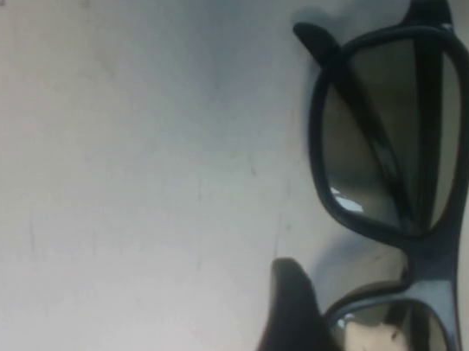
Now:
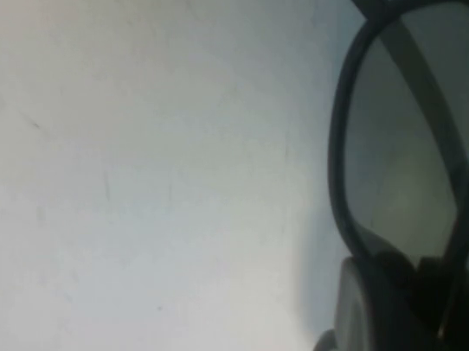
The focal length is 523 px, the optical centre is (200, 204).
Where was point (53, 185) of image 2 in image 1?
out of view
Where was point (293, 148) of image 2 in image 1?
[213, 193]
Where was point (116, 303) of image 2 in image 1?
[62, 349]
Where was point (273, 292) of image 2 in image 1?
[206, 322]
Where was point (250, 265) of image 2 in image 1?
[184, 300]
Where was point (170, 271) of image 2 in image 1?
[112, 314]
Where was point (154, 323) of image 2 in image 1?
out of view
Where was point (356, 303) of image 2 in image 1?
on the gripper
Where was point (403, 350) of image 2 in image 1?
on the gripper
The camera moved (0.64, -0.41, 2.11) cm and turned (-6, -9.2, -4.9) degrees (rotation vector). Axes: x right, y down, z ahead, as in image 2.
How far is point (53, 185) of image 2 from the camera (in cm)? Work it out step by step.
In image 1: out of view, so can't triangulate
Depth by eye: about 15.6 cm
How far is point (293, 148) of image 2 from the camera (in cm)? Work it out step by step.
In image 1: (213, 193)
Lens distortion: small
Corrected for the turn = (213, 193) rotated by (6, 9.2, 4.9) degrees = (302, 142)
Shift in x = 302 - 293 = 9 px, too small to triangulate
Depth by eye: about 14.7 cm
